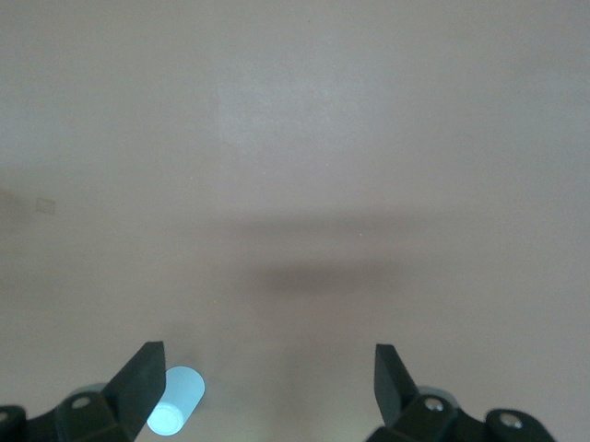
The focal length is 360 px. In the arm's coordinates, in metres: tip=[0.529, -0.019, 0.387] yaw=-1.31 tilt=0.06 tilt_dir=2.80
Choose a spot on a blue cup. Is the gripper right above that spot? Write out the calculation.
Blue cup: pixel (176, 412)
Spot straight below the gripper: (295, 220)
Error right in the image: about -0.170 m
Error up in the image: about -0.259 m
Image right, in the arm's axes = (cos(yaw), sin(yaw)) = (cos(-1.31), sin(-1.31)) = (0.258, -0.966)
Image up, in the arm's axes = (-sin(yaw), cos(yaw)) = (0.966, 0.258)
Move = error right * image right + error up * image up = -0.170 * (0.258, -0.966) + (-0.259) * (0.966, 0.258) = (-0.294, 0.097) m
New position = tip + move = (0.529, -0.019) + (-0.294, 0.097) = (0.235, 0.078) m
Length of the move = sqrt((-0.294)^2 + 0.097^2) = 0.310 m
Lined up (within 0.02 m)? 0.310 >= 0.02, so no
